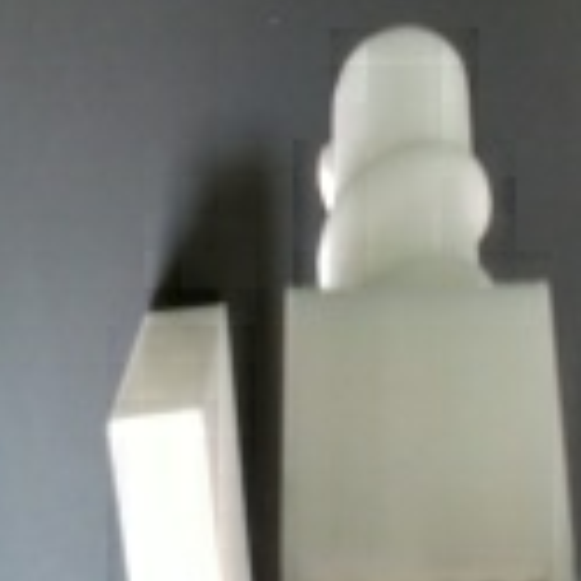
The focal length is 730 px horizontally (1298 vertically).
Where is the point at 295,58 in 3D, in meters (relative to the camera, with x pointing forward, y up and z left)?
(0.172, 0.031, -0.001)

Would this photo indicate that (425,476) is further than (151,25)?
No

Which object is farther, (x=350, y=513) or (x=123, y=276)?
(x=123, y=276)

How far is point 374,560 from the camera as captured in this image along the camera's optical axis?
71mm

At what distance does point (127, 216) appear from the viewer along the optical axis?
185mm

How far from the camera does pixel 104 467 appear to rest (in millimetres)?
204

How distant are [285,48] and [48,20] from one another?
54 millimetres

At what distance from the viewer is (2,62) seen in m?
0.18

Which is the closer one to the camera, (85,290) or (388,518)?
(388,518)

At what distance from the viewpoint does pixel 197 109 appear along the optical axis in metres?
0.18

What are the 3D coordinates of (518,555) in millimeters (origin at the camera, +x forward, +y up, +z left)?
(69, -14, -22)

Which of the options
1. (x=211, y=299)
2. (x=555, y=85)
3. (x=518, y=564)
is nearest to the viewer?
(x=518, y=564)

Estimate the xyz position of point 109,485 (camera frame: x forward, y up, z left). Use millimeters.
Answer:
(205, -30, 48)

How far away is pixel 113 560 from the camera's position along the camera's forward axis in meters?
0.21

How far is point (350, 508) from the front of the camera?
73 millimetres

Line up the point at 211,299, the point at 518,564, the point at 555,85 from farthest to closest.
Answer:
1. the point at 211,299
2. the point at 555,85
3. the point at 518,564

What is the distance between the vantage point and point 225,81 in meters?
0.17

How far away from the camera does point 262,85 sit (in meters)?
0.17

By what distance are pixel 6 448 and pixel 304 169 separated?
0.299 ft

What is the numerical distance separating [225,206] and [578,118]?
0.09 m

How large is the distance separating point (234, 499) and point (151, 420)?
0.126ft

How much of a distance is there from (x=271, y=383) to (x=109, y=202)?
4.8 centimetres

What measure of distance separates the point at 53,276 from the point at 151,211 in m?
0.03
